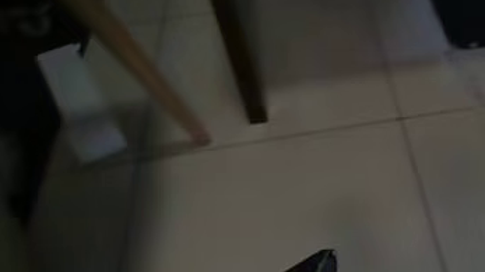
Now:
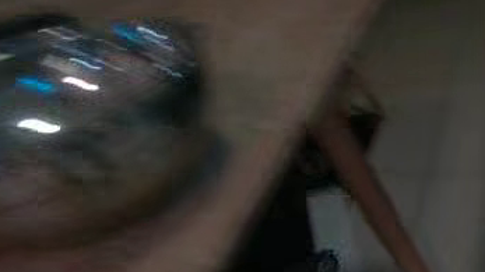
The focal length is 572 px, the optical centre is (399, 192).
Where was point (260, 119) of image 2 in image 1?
out of view
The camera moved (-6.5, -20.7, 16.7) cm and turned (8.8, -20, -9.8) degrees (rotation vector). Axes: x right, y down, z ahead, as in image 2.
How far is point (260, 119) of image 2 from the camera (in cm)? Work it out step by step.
Same point in image 1: out of view, so can't triangulate
Estimated depth ~ 39.4 cm
